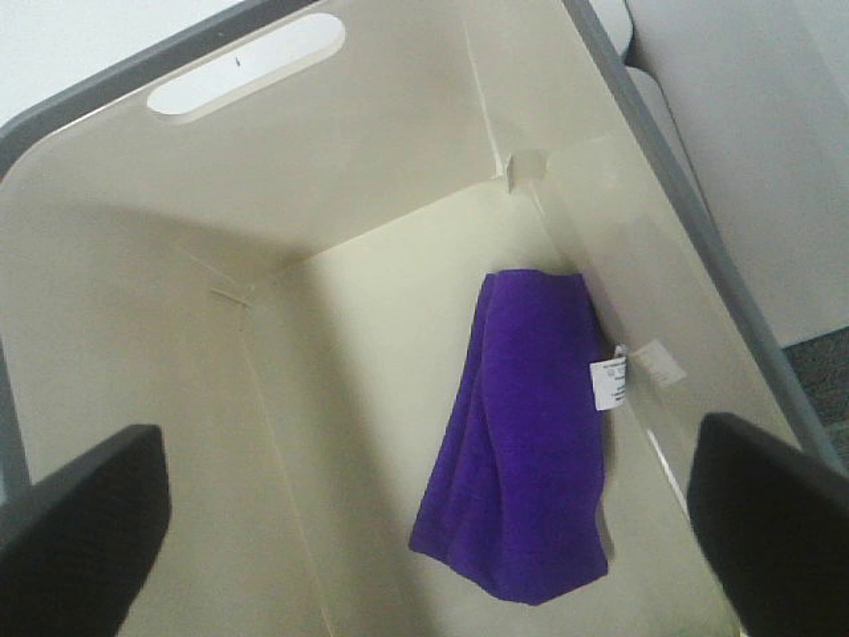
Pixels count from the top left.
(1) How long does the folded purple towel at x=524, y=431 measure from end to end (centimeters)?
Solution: about 17 cm
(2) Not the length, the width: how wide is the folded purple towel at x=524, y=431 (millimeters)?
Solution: about 91 mm
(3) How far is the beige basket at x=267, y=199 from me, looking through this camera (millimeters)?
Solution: about 357 mm
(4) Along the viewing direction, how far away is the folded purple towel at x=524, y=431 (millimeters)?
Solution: about 346 mm
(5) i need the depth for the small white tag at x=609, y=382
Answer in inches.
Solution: about 14 in
